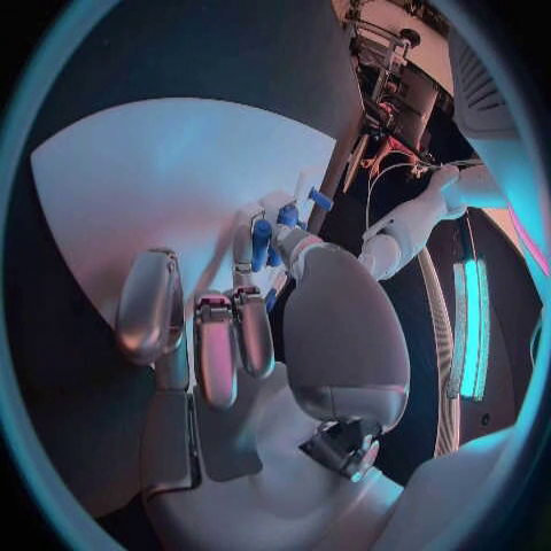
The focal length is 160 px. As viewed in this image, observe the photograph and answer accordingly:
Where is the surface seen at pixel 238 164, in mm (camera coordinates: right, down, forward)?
(-22, -61, 95)

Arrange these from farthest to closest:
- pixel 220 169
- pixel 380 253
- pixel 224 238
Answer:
pixel 380 253, pixel 224 238, pixel 220 169

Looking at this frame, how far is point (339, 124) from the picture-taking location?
22.8cm

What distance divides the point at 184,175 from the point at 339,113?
28.3 centimetres

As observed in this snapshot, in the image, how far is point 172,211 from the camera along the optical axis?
0.071 m

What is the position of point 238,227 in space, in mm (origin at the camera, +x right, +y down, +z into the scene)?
(-27, -32, 125)

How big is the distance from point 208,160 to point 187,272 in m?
0.062

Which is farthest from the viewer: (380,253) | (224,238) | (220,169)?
(380,253)

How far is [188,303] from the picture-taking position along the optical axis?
11.7 centimetres

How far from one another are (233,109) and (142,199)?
6.3 centimetres

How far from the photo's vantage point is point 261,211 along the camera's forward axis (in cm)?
12.8

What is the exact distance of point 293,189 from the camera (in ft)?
0.620

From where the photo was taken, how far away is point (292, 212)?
0.149m

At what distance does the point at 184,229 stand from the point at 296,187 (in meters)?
0.158

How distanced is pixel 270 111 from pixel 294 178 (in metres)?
0.091

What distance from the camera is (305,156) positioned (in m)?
0.174

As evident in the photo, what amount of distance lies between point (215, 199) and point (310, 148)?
15.2 cm

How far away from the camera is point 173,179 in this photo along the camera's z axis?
0.063 meters

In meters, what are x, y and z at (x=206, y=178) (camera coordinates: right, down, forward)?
(-0.038, -0.045, 0.079)

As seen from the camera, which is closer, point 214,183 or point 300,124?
point 214,183

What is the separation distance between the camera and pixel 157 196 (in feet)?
0.196

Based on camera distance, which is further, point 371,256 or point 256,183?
point 371,256
